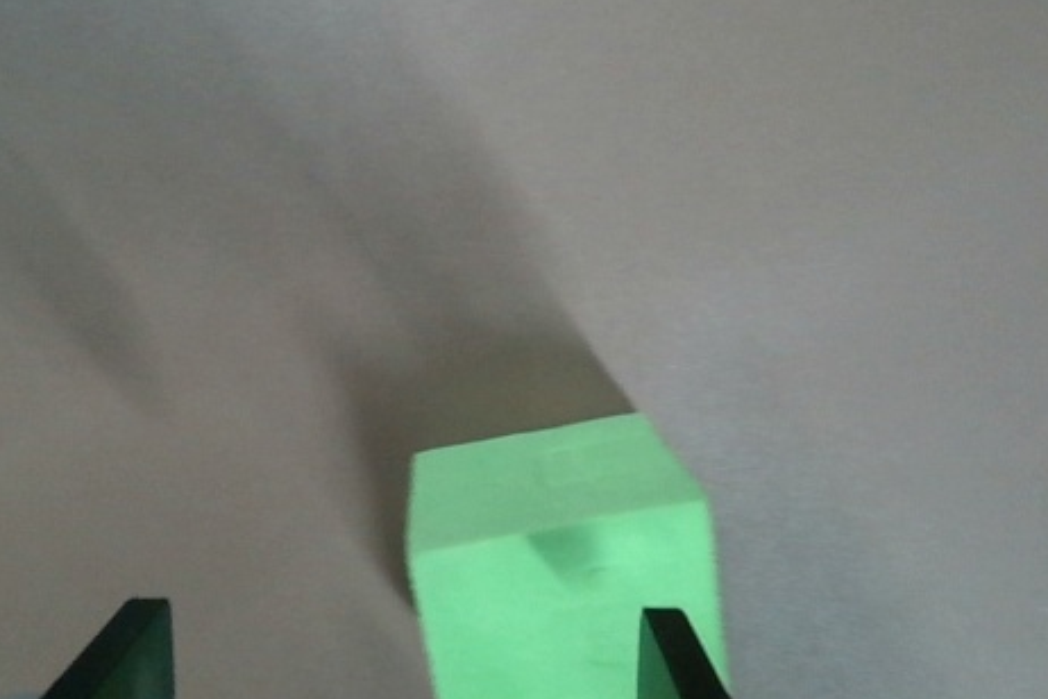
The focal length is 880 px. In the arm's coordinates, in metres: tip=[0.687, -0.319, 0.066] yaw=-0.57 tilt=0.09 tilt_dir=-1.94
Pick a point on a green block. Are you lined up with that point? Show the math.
Green block: pixel (547, 534)
Spot straight below the gripper: (408, 629)
Offset right in the image ~ 0.028 m
Offset up in the image ~ 0.019 m
Image right, in the arm's axes = (cos(yaw), sin(yaw)) = (cos(-0.57), sin(-0.57)) = (0.842, -0.540)
Image up, in the arm's axes = (-sin(yaw), cos(yaw)) = (0.540, 0.842)
Move = offset right * image right + offset up * image up = 0.028 * (0.842, -0.540) + 0.019 * (0.540, 0.842) = (0.034, 0.001) m
Goal = tip + move = (0.687, -0.319) + (0.034, 0.001) = (0.721, -0.318) m
Length of the move = sqrt(0.034**2 + 0.001**2) = 0.034 m
Lined up (within 0.02 m)? 0.034 >= 0.02, so no
